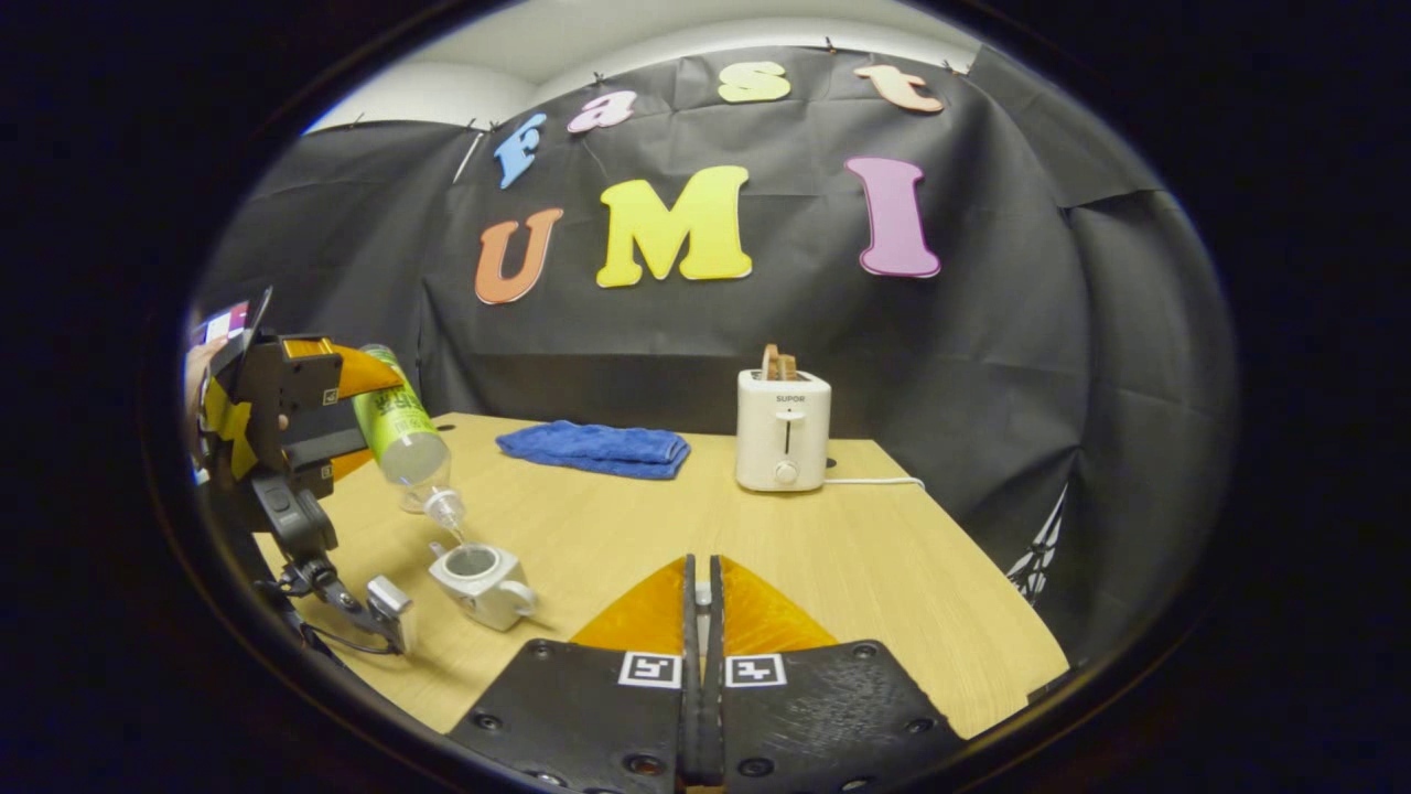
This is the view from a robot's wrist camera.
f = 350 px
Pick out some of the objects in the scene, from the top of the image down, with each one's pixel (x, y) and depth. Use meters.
yellow letter M: [706, 211]; 0.639 m
orange letter U: [492, 287]; 0.823 m
white toaster: [783, 429]; 0.447 m
blue towel: [631, 452]; 0.556 m
white mug: [488, 582]; 0.173 m

